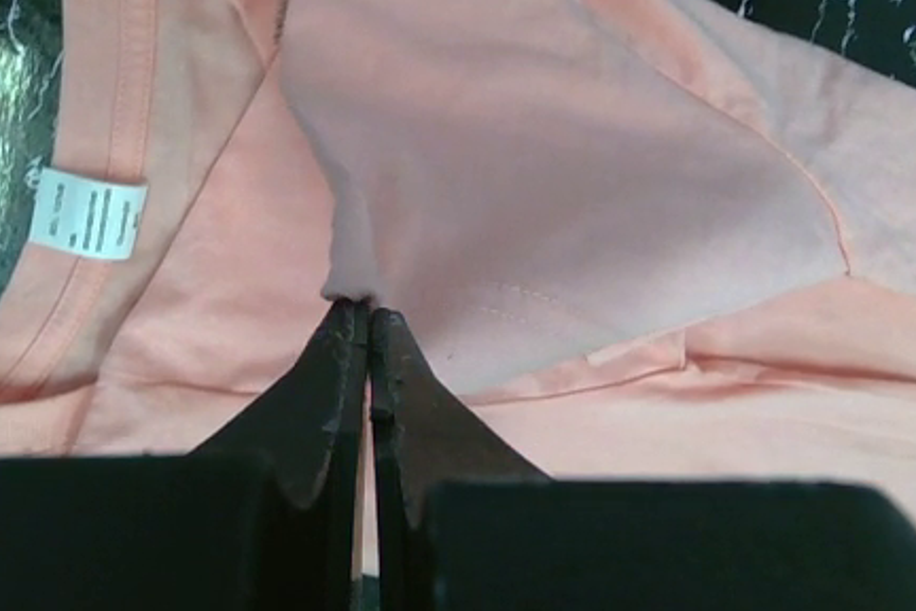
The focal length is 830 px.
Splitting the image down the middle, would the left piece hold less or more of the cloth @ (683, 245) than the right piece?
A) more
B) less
B) less

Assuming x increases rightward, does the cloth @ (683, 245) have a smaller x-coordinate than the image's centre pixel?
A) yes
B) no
B) no

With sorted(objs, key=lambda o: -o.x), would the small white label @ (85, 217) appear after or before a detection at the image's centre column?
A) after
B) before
A) after

